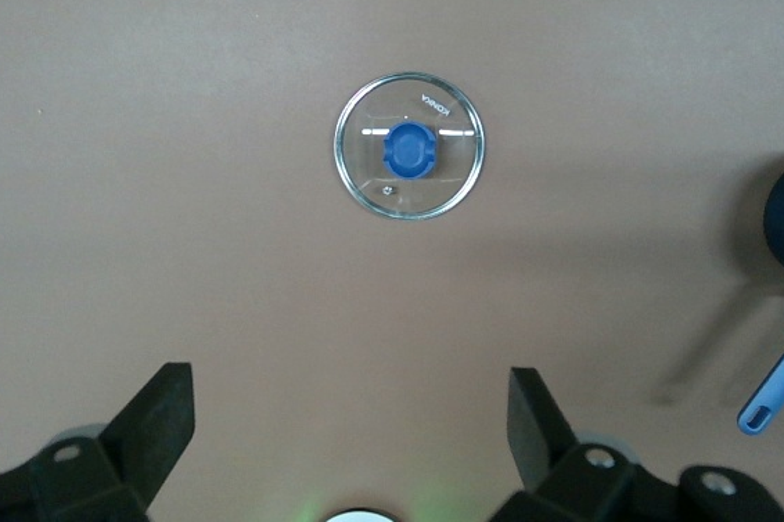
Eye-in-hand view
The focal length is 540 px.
The end effector reaches the round blue knob at (410, 141) with its fingertips after moving 3.7cm to the right, 8.3cm up and 41.5cm forward.
